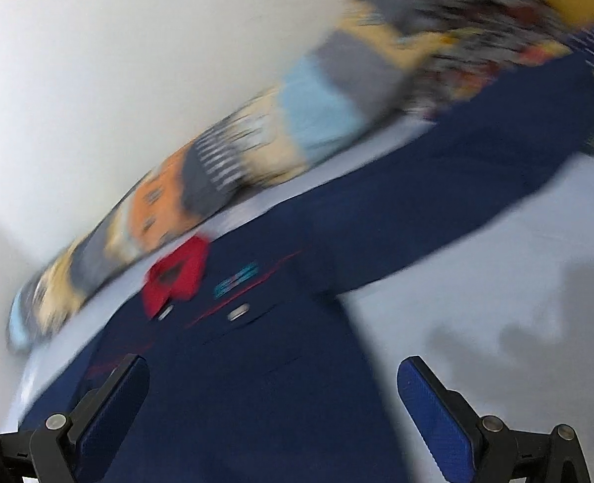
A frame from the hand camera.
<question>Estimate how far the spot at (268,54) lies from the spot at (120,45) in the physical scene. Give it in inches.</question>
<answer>21.3 in.</answer>
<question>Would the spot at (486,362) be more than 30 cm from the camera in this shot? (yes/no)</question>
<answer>No.</answer>
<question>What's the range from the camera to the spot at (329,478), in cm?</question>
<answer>17.5 cm.</answer>
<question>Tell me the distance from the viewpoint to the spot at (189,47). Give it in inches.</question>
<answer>34.3 in.</answer>
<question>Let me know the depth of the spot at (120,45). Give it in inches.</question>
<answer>31.0 in.</answer>
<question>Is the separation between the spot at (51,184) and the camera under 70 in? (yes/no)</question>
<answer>Yes.</answer>
